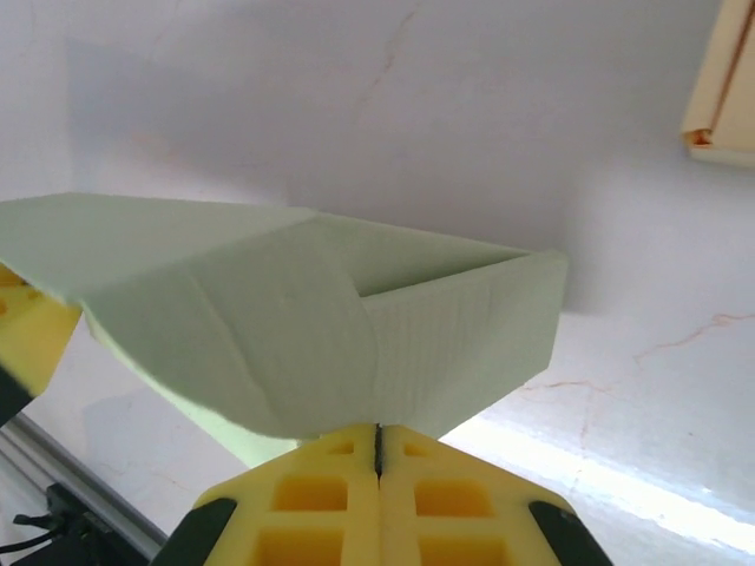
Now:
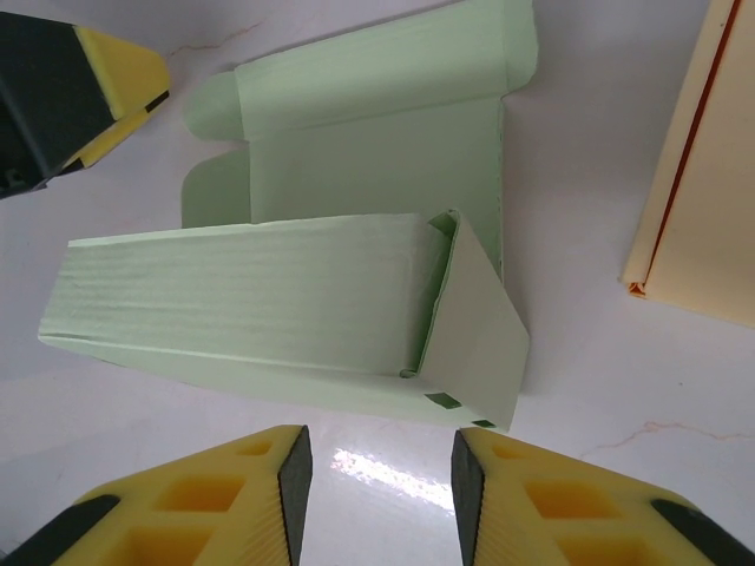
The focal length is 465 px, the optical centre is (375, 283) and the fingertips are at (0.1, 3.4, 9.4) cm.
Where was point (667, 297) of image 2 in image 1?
[738, 148]
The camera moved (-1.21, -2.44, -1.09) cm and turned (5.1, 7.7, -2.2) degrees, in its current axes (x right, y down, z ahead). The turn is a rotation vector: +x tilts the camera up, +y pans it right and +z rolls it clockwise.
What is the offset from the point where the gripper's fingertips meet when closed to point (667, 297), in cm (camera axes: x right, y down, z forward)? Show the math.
Same point in image 1: (738, 148)
Lens distortion: small
Without the rotation = (738, 148) rotated by (-5.1, -7.7, 2.2) degrees = (644, 213)
Disparity in y = 213 − 297 = -84 px
Pixels from centre = 213 − 283 = -70 px
Depth = (focal length × move down − pixels from centre × move ahead) ÷ disparity = (465 × (-2.44) − (-70) × (-1.09)) ÷ (-84) = (-1134.6 − 76.3) ÷ (-84) = -1210.9 ÷ (-84) = 14.4 cm
Right of the camera = (x − centre x) × depth ÷ focal length = (667 − 375) × 14.4 ÷ 465 = 9.0 cm
Down from the camera = (y − centre y) × depth ÷ focal length = (297 − 283) × 14.4 ÷ 465 = 0.4 cm
Offset = (right, down, depth) − fingertips = (9.0, 0.4, 14.4) − (0.1, 3.4, 9.4) = (8.9, -3.0, 5.0) cm
Would closing now pinch that exact spot? no
